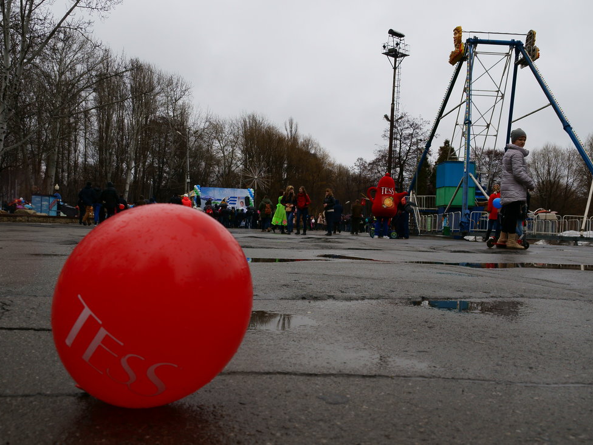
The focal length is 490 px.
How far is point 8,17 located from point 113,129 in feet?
71.6

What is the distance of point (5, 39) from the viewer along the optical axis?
21.1 metres

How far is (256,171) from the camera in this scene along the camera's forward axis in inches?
2045

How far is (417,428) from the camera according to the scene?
1.48 meters

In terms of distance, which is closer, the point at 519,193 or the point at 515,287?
the point at 515,287

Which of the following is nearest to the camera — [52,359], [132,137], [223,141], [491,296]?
[52,359]

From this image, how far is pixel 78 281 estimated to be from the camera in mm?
1431

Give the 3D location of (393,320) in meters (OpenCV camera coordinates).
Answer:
(0.59, 0.60, 2.97)

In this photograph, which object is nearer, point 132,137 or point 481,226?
point 481,226

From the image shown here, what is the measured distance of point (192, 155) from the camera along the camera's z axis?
163 ft

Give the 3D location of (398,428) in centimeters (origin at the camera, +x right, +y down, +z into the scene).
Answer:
(31, 62, 147)

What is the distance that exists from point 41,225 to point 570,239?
2053 centimetres

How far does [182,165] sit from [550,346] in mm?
50339

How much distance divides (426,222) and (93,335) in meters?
28.5

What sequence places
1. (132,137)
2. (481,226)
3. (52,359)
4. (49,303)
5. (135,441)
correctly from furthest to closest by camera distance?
(132,137), (481,226), (49,303), (52,359), (135,441)

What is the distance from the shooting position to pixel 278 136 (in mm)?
53303

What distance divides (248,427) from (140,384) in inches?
13.4

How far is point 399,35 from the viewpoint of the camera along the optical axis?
114 ft

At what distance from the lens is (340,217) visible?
2726cm

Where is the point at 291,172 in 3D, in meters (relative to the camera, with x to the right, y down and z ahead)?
(-0.57, -5.48, 54.16)

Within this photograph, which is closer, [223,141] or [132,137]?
[132,137]

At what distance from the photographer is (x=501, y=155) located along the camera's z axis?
59.2 meters

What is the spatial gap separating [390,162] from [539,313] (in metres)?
31.9
